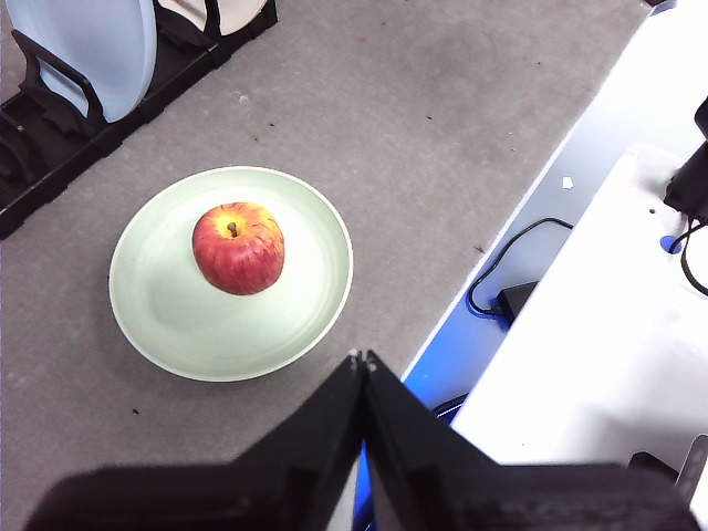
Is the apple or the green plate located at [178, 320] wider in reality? The green plate
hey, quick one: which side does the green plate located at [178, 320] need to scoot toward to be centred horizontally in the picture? Right
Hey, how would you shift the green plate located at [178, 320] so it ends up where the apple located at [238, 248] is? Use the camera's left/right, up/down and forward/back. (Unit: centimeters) 5.8 cm to the right, 6.0 cm up, 3.1 cm back
